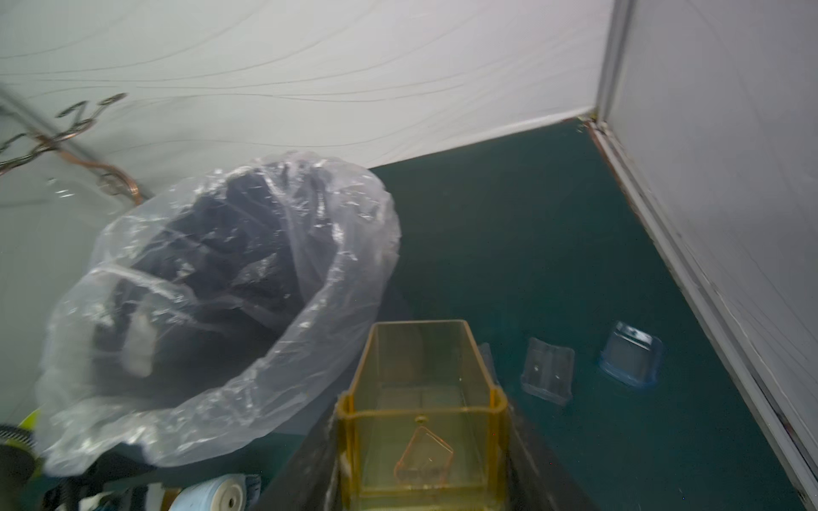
(1) Which way to the bagged bin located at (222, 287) from the tool tip, left or right?
Solution: Left!
(2) I'm aiming for the blue tray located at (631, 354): left or right from here?
Solution: Pretty sure it's right.
(3) From this vantage point, how far off is the bagged bin? Answer in centimeters.
Solution: Depth: 31.1 cm.
(4) What is the forward (approach-axis) distance from the jaw tips to the blue tray? Answer in centimeters.
Solution: 21.4 cm in the pointing direction.
